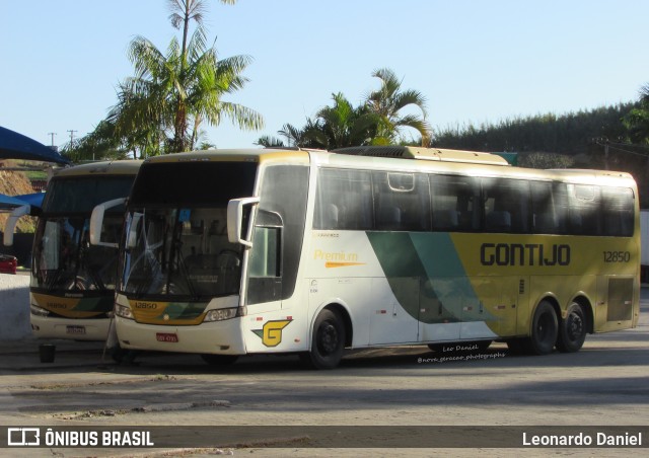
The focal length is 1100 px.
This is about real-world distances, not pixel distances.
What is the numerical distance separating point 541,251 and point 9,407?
1271cm

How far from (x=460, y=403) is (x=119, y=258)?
6.24m

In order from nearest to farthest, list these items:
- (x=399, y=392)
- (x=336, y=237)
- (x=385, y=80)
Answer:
(x=399, y=392)
(x=336, y=237)
(x=385, y=80)

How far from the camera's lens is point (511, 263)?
21.5 metres

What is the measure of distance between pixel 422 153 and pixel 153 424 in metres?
10.3

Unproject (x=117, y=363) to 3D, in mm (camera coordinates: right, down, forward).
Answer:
(-3437, 2227, 18297)

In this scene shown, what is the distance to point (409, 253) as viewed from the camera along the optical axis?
19297mm

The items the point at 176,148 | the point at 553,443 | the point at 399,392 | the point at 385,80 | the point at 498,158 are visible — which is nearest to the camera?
the point at 553,443

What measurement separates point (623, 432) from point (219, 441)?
14.2 feet

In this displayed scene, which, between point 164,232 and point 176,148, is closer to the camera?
point 164,232

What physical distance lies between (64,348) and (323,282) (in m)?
6.71

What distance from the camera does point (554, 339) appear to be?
22.5 metres

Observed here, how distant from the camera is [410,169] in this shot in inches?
771

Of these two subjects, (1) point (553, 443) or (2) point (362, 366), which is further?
(2) point (362, 366)

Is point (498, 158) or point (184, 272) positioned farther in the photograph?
point (498, 158)

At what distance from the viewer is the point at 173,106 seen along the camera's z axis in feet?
90.3

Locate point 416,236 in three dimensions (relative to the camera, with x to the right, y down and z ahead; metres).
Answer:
(1.62, 0.13, 19.45)

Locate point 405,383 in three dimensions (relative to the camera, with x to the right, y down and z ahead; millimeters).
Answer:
(1179, 2261, 16141)

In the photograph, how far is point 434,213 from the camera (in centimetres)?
1986

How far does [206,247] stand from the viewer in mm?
16391

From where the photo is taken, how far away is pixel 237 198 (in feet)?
53.6

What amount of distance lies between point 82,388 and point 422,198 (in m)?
7.65

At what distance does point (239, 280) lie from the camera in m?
16.1
